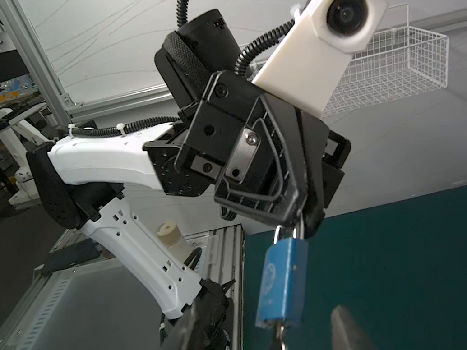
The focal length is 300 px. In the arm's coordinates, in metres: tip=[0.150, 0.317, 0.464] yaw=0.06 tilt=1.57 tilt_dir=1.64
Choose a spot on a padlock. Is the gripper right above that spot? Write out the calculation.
Padlock: at (280, 282)
Where the gripper would land: (263, 326)
Gap right in the picture ≈ 0.007 m
Gap up in the picture ≈ 0.010 m
Picture right, in the arm's axes = (cos(yaw), sin(yaw)) = (cos(0.06), sin(0.06)) = (0.998, 0.060)
Picture up, in the arm's axes = (-sin(yaw), cos(yaw)) = (-0.060, 0.998)
Move = gap right × picture right + gap up × picture up = 0.007 × (0.998, 0.060) + 0.010 × (-0.060, 0.998) = (0.006, 0.010) m
Target = tip + move = (0.150, 0.317) + (0.006, 0.010) = (0.156, 0.327) m
Distance to move = √(0.006² + 0.010²) = 0.012 m
Lined up (within 0.02 m)? 0.012 < 0.02, so yes
